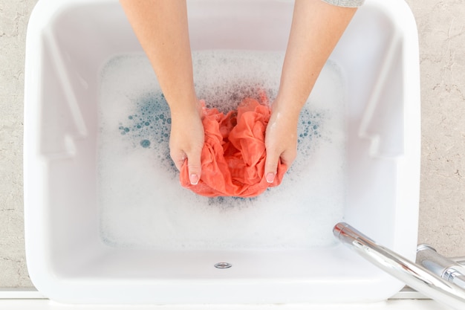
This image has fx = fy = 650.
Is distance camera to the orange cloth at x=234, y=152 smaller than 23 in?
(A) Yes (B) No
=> (B)
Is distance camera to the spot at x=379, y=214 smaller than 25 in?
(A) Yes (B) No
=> (B)
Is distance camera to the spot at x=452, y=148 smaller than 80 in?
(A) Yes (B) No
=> (A)
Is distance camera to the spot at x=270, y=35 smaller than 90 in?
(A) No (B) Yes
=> (B)
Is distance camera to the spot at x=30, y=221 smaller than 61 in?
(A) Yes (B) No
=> (A)
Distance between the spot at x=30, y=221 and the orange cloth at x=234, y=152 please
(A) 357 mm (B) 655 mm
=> (A)
